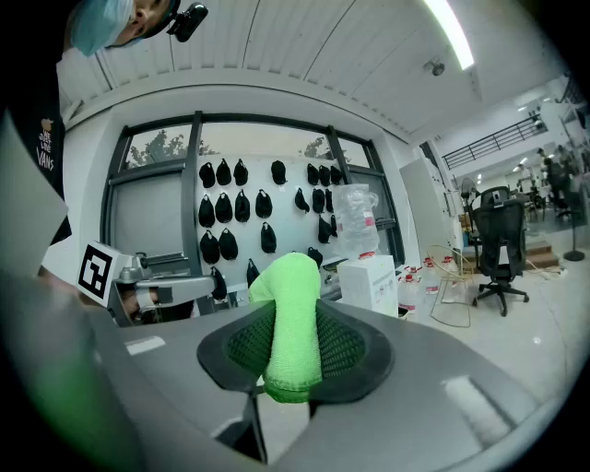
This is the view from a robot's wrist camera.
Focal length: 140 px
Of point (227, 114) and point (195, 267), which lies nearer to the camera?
point (195, 267)

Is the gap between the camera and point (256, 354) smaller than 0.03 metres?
no

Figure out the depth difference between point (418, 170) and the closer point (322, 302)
1.359 metres

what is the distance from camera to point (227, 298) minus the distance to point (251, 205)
-0.187 metres

